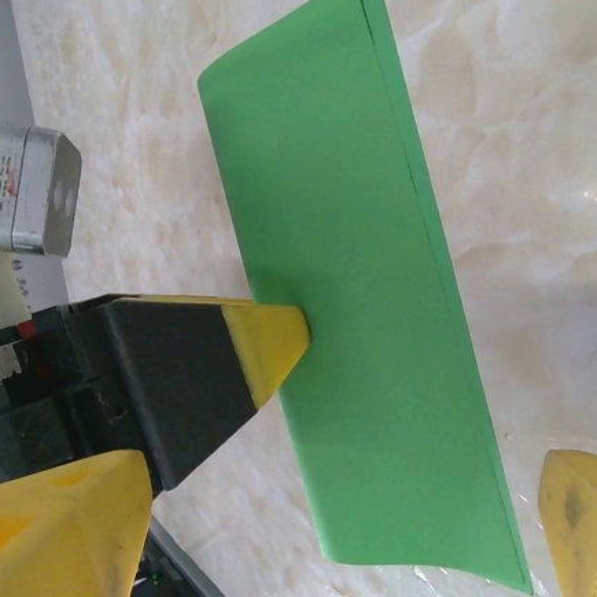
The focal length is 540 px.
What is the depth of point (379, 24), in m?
0.167
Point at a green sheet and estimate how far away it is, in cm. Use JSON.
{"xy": [309, 115], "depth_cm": 19.7}
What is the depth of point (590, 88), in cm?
12.0
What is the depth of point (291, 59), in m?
0.199
